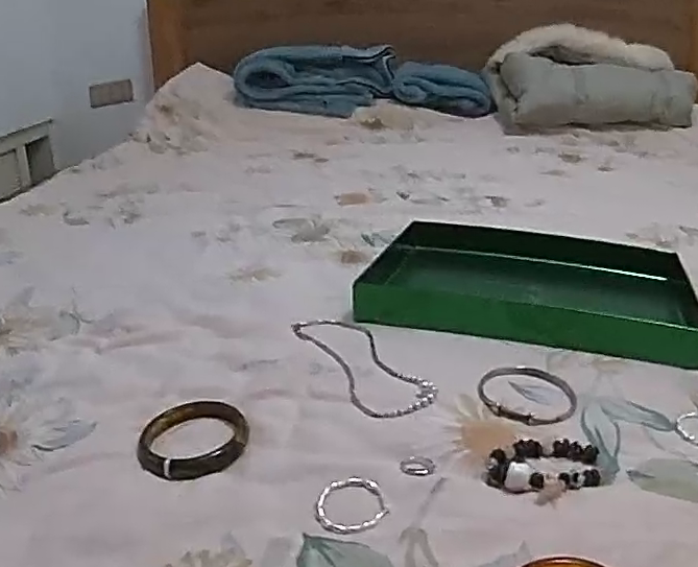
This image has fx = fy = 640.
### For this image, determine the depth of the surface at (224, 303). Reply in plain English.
The camera is 24.1in from the surface at (224, 303).

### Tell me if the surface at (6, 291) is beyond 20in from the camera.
yes

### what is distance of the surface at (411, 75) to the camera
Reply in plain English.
Around 66.1in.

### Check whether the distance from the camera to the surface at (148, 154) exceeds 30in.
yes

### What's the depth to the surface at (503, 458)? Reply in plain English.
Maybe 14.1in.

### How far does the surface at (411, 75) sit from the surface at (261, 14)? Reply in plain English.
About 23.9in, straight-line.

